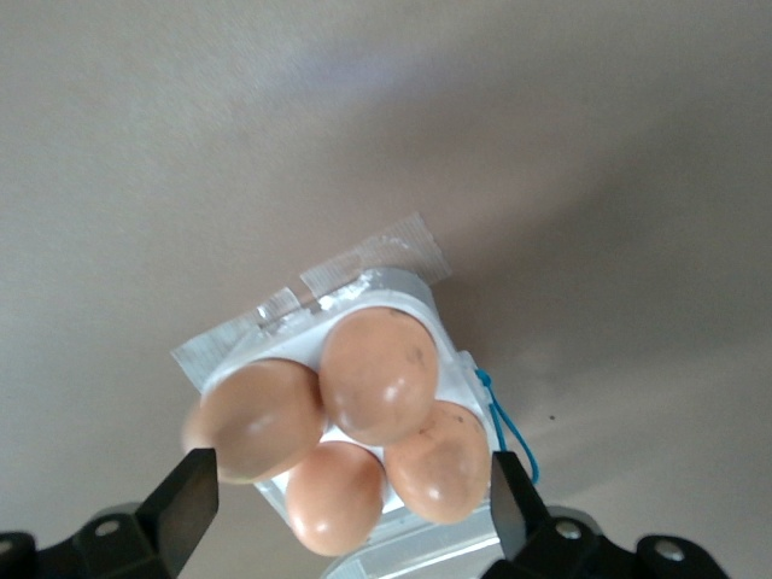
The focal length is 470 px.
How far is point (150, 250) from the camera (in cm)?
20.0
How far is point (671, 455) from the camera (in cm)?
22.6
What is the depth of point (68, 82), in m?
0.176
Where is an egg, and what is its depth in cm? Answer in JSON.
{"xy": [261, 419], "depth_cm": 15.9}
